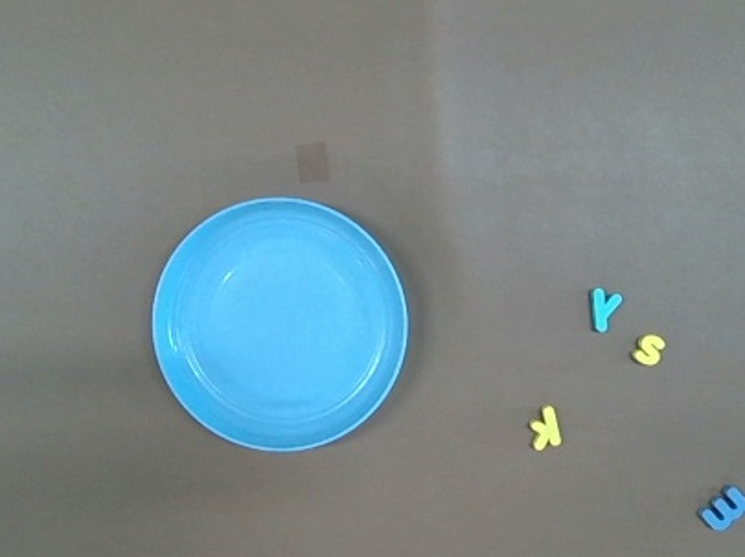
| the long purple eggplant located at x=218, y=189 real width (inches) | Not in frame |
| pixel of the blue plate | x=278, y=326 |
